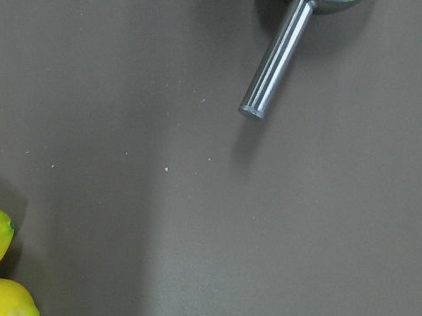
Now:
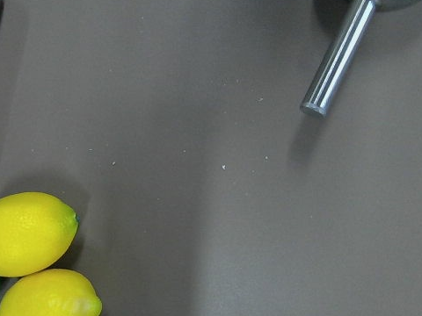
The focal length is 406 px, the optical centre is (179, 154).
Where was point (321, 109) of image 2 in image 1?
[258, 112]
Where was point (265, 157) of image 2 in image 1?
[208, 159]
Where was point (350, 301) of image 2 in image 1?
[291, 300]
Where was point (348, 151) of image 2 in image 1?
[289, 152]
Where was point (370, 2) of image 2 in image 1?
[307, 4]
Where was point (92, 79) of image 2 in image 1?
[29, 78]
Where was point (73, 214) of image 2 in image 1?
[8, 221]
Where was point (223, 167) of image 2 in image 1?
[166, 169]
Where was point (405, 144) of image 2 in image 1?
[343, 145]
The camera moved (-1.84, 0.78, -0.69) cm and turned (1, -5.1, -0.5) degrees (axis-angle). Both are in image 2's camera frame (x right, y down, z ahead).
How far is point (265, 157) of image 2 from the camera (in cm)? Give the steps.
Match in image 1: (208, 159)
Lens distortion: small
Without the rotation = (208, 159) rotated by (-1, 5.1, 0.5) degrees = (245, 167)
Shift in x = 245 - 265 = -20 px
Pixels from centre = 245 - 179 = 66 px
Depth = (focal length * move right - pixels from centre * move ahead) / shift = (406 * (-1.84) - 66 * (-0.69)) / (-20) = (-747.04 - (-45.54)) / (-20) = -701.5 / (-20) = 35.1 cm
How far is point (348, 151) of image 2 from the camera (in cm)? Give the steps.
Match in image 1: (289, 152)
Lens distortion: small
Without the rotation = (289, 152) rotated by (-1, 5.1, 0.5) degrees = (329, 160)
Shift in x = 329 - 348 = -19 px
Pixels from centre = 329 - 179 = 150 px
Depth = (focal length * move right - pixels from centre * move ahead) / shift = (406 * (-1.84) - 150 * (-0.69)) / (-19) = (-747.04 - (-103.5)) / (-19) = -643.54 / (-19) = 33.9 cm
